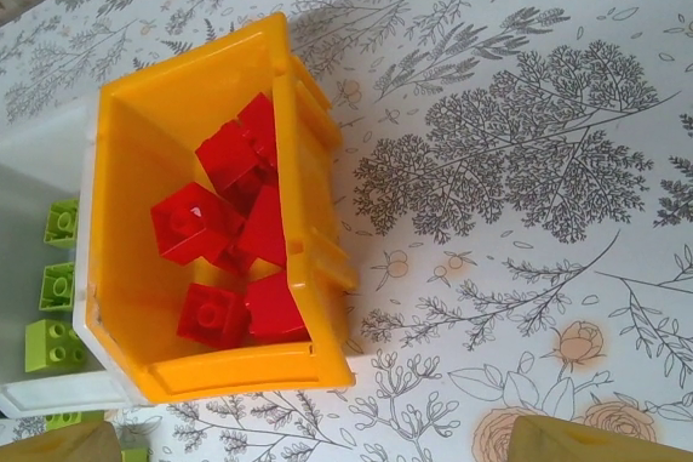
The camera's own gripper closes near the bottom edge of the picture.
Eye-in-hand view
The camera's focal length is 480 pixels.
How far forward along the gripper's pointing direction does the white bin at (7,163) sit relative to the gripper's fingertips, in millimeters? 254 mm
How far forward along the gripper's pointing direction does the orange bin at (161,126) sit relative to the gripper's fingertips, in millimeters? 230 mm
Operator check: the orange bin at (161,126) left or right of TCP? left
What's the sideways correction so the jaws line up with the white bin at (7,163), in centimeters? 21 cm left
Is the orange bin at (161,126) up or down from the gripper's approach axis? up
